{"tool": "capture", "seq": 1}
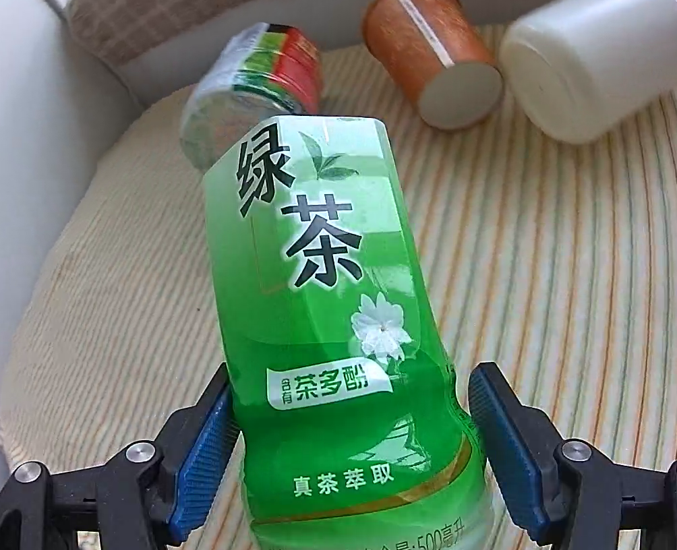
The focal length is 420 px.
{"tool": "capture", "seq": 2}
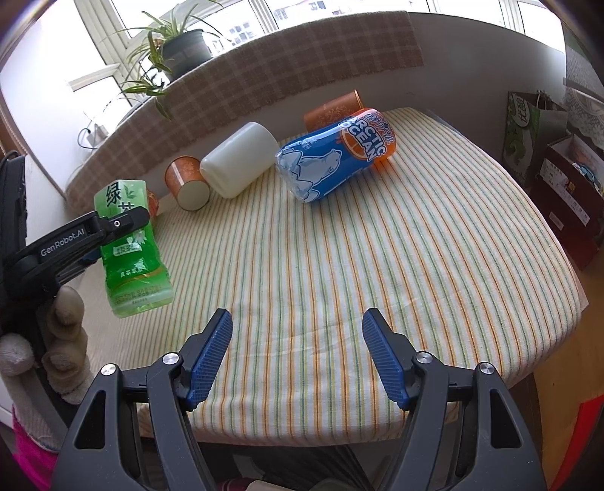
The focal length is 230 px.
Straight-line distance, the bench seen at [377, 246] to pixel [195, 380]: 16.2 centimetres.
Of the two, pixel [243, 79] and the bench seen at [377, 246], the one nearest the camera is the bench seen at [377, 246].
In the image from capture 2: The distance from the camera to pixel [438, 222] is 17.4 centimetres.
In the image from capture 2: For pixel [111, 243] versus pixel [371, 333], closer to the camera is pixel [371, 333].
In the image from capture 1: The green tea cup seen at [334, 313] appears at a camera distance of 8.7 centimetres.
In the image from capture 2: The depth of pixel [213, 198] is 33.0 centimetres.
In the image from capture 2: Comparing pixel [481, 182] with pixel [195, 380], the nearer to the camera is pixel [195, 380].
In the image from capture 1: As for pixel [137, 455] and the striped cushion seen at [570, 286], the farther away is the striped cushion seen at [570, 286].
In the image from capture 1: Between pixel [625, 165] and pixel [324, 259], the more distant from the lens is pixel [625, 165].
